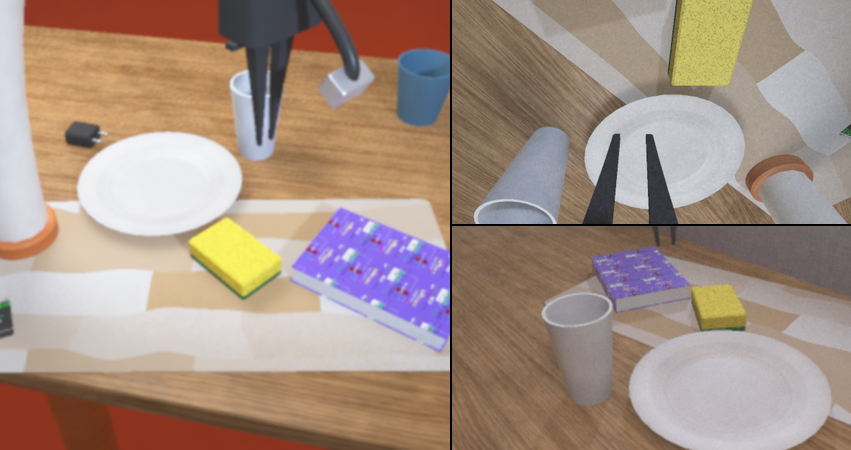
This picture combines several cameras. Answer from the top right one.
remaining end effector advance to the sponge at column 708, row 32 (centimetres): 9.9
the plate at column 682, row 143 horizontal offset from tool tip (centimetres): right 6.3
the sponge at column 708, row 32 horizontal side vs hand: right
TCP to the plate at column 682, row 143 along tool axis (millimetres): 117
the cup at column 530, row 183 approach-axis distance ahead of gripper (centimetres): 2.7
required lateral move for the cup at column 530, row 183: left
